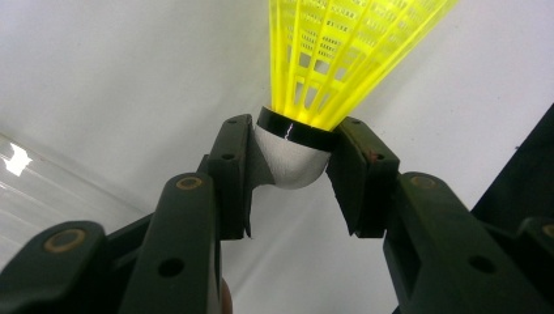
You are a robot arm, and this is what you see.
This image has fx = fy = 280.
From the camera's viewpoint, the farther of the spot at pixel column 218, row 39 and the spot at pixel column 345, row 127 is the spot at pixel column 218, row 39.
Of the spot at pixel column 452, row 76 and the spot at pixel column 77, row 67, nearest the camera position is the spot at pixel column 77, row 67.
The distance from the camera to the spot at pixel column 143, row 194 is 12.7 cm.
